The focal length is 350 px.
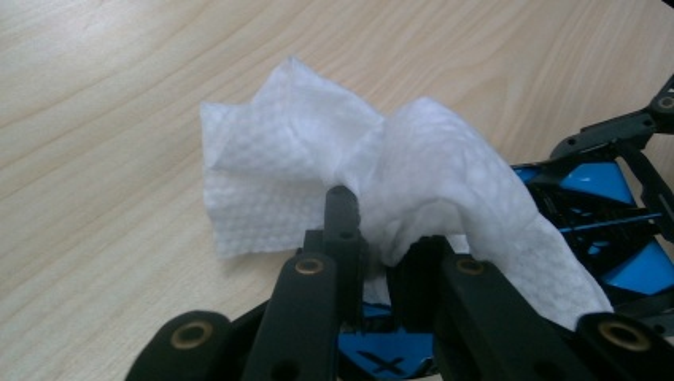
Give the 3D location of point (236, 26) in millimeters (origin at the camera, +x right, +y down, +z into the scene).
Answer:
(-49, -80, 167)

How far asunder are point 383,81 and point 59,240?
0.15m

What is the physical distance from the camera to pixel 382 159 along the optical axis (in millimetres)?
94

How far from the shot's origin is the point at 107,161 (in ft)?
0.42

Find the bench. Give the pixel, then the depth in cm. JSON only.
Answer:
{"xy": [104, 119], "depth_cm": 13.4}

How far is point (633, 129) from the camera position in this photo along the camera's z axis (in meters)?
0.14

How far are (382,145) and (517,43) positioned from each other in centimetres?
16.9

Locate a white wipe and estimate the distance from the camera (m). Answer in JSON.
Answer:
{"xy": [350, 159], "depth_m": 0.095}

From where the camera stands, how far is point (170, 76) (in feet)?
0.49

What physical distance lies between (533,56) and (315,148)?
0.18 m

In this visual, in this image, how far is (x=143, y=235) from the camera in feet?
0.40

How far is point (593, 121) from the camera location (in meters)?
0.20

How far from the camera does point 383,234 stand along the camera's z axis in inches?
3.25

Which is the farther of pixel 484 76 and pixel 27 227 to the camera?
pixel 484 76

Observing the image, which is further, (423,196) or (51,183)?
(51,183)

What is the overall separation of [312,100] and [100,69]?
4.05 inches

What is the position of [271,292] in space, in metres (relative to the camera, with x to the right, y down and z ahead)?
(-0.024, 0.036, 0.122)

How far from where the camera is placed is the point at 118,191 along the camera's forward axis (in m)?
0.12

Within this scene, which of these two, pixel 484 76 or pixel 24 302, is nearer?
pixel 24 302
